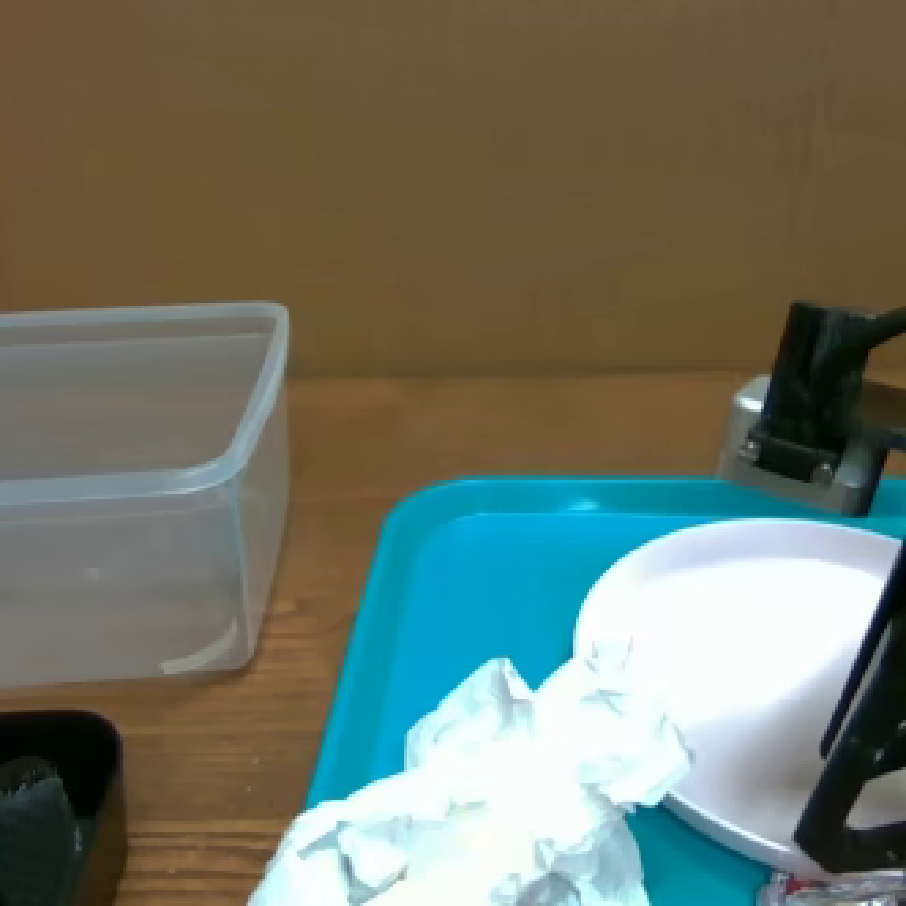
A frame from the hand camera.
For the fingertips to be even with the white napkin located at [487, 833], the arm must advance 10 cm.
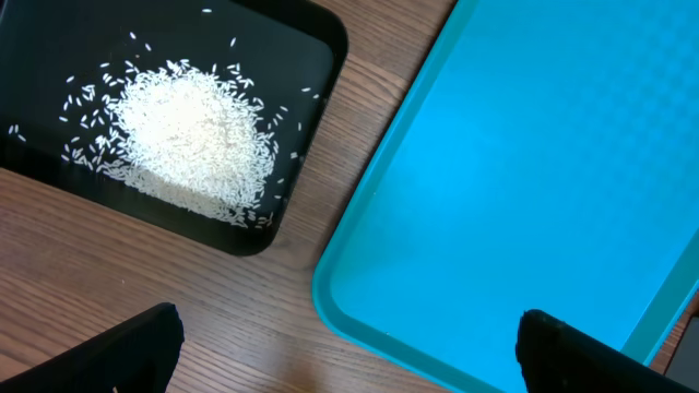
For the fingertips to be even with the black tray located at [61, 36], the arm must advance 23 cm.
